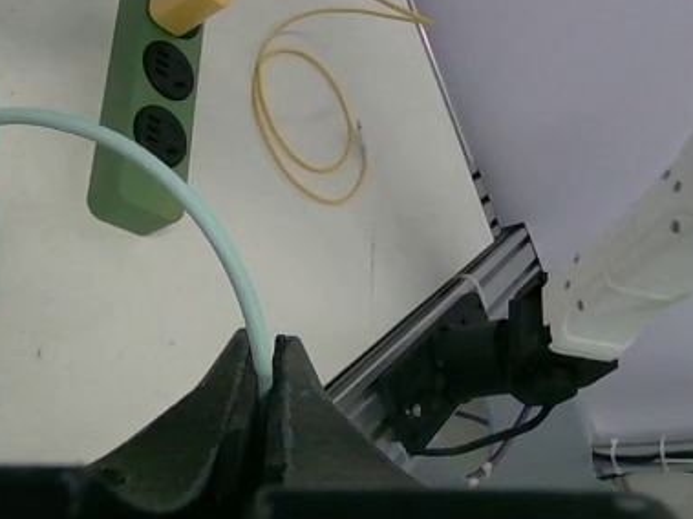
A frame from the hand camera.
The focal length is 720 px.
Q1. Of point x=191, y=483 and point x=227, y=412, which has the smaller depth? Reply in plain English.
A1. Of point x=227, y=412 and point x=191, y=483, the one nearer the lens is point x=191, y=483.

Q2. Between point x=353, y=52 and point x=31, y=150, which is at greater depth? Reply in plain English.
A2. When point x=353, y=52 and point x=31, y=150 are compared by camera distance, the farther is point x=353, y=52.

Q3. Which lies at the greater depth: point x=342, y=362 or point x=633, y=238? Reply in plain English.
A3. From the camera's viewpoint, the farther of point x=342, y=362 and point x=633, y=238 is point x=342, y=362.

Q4. How far does point x=330, y=448 lie from the point of view of this shot, in centimeters? No need to be exact. Reply in plain English.
A4. The picture puts point x=330, y=448 at a depth of 9 cm.

Q5. Calculate the distance from point x=31, y=150 to point x=227, y=412. Report lengths in centimeters. No need to be exact. Reply in plain English.
A5. The vector from point x=31, y=150 to point x=227, y=412 has a length of 31 cm.

Q6. what is distance between point x=342, y=362 and point x=191, y=483
Report lengths in centimeters. No need to be exact. Reply in plain English.
A6. The Euclidean distance from point x=342, y=362 to point x=191, y=483 measures 46 cm.

